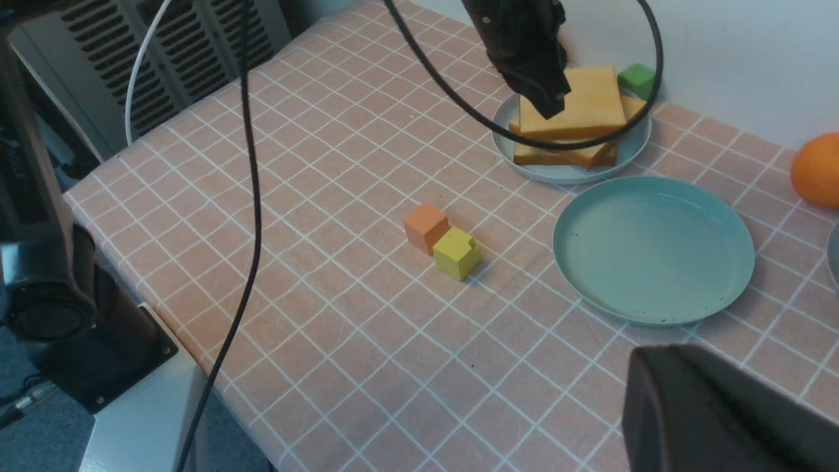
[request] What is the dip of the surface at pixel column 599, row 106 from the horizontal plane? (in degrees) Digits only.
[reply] 1
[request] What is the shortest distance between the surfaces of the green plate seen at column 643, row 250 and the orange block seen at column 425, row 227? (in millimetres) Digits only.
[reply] 109
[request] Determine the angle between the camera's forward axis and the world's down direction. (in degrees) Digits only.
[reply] 42
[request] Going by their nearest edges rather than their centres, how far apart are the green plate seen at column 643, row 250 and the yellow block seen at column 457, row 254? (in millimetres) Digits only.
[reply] 76
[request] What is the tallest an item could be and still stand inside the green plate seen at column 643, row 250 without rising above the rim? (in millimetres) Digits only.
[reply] 15
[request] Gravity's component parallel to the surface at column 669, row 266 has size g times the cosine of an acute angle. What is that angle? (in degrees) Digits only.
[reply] 90
